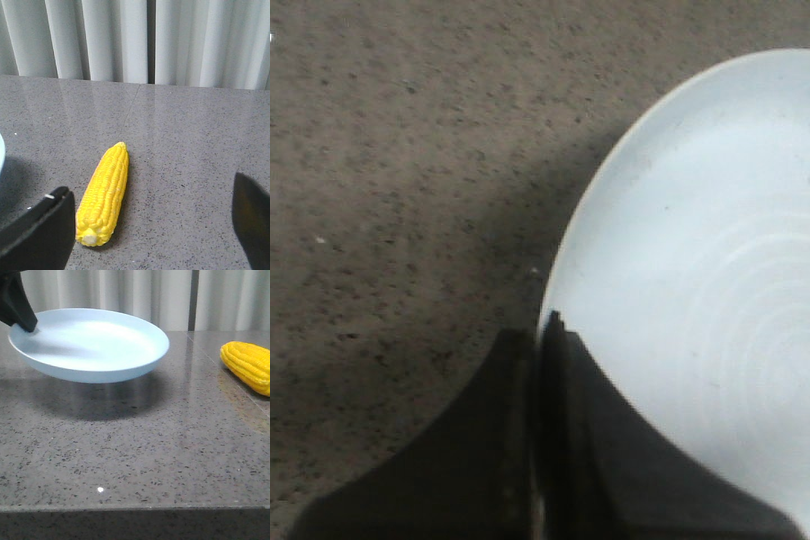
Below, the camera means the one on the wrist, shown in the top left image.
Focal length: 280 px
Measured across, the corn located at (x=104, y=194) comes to 4.7 cm.
